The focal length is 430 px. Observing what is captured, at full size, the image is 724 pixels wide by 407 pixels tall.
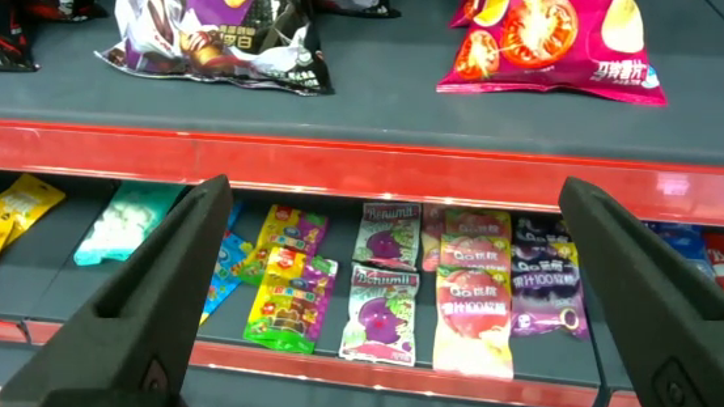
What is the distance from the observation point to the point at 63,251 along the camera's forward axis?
765 mm

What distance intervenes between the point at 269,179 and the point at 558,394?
0.524 meters

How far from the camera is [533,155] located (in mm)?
279

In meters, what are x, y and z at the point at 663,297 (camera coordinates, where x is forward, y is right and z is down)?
(0.082, 0.059, 0.018)

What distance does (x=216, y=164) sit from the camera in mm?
321

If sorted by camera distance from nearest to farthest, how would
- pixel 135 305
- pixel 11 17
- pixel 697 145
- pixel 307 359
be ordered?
pixel 135 305, pixel 697 145, pixel 11 17, pixel 307 359

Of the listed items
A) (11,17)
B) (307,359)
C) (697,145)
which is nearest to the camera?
(697,145)

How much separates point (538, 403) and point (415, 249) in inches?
11.25

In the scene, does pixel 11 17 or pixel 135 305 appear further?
pixel 11 17

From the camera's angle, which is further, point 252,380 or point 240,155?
point 252,380

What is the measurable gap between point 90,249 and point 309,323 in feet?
1.447

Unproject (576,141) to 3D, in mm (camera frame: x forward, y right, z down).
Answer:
(282, 143, -41)

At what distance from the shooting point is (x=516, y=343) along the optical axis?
1.994ft

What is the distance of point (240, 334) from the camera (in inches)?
25.08

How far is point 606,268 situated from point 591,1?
0.257 metres

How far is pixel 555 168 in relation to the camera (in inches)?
10.78

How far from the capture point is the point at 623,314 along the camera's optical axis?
9.5cm

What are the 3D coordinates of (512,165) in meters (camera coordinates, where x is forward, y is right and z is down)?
(0.277, 0.098, -0.025)

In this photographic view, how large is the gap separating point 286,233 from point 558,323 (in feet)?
1.494

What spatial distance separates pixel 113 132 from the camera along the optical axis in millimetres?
327

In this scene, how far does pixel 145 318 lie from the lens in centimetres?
7.8

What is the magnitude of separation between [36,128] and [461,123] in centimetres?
32.5
